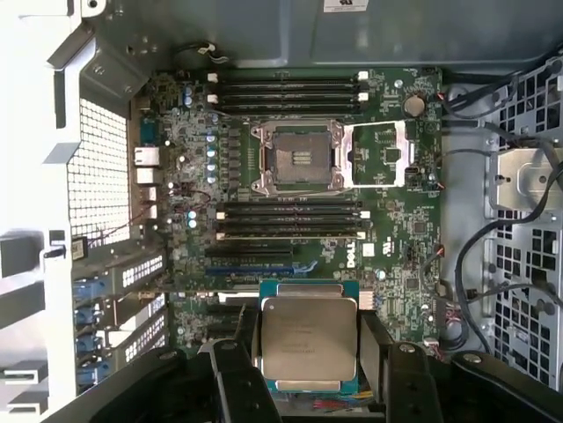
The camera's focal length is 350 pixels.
(1) Depth to the cpu at pixel x=308, y=342, please. (Unit: cm) Format: JSON
Solution: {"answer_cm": 15.5}
(2) Which one is closer up, pixel x=202, y=94 or pixel x=483, y=25? Format: JSON
Solution: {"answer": "pixel x=483, y=25"}
(3) dist pixel x=202, y=94 to the cpu at pixel x=308, y=342? (Unit: cm) Format: JSON
Solution: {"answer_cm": 28.4}
(4) how far away is pixel x=112, y=273 from pixel x=175, y=389
(Unit: cm) Format: JSON
Solution: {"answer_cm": 18.6}
(5) What's the spatial distance between pixel x=288, y=378 and pixel x=301, y=25? (Unit: cm) Format: JSON
Solution: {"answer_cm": 24.9}
(6) How far away does pixel x=301, y=25 sit from the point where this was shot? (Unit: cm) Format: JSON
Solution: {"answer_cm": 27.0}
(7) What's the camera's distance to pixel x=112, y=273? (Unit: cm) Format: JSON
Solution: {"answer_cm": 25.7}
(8) Which one's further back, pixel x=175, y=389 or pixel x=288, y=378? Format: JSON
Solution: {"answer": "pixel x=288, y=378"}
